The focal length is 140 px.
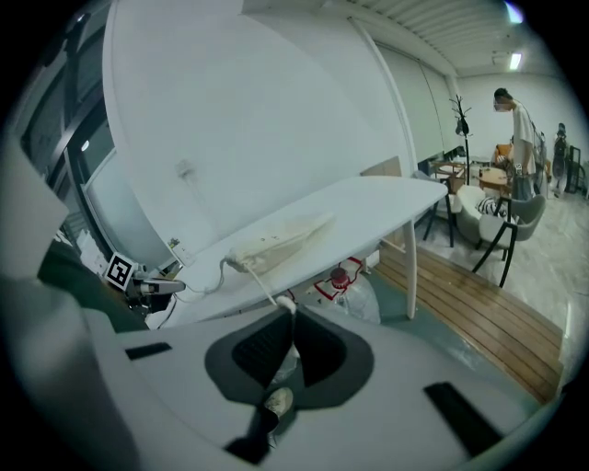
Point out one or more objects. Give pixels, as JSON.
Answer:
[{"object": "bag", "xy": [275, 238]}, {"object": "red-capped water jug", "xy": [348, 281]}]

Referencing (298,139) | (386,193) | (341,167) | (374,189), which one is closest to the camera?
(386,193)

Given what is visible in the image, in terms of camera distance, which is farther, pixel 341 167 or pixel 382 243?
pixel 341 167

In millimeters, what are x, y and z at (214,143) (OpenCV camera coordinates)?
(-472, -529, 644)

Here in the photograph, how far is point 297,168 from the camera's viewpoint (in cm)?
84.5

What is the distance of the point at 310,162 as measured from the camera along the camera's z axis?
857 millimetres

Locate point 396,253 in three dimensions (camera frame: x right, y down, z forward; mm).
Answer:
(491, 93, 596)

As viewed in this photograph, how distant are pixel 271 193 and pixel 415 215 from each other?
75.9 centimetres

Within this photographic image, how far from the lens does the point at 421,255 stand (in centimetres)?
111.1

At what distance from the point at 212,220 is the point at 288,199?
0.505 meters

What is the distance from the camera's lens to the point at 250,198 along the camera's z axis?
2.671 ft

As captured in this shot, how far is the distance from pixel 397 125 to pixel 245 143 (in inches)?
56.80

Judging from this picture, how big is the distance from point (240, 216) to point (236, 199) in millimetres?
112

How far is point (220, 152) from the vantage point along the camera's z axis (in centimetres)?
67.2

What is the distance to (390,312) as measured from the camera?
2.438 feet

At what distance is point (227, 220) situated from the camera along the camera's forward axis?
81.1cm

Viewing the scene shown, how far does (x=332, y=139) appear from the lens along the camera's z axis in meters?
0.850
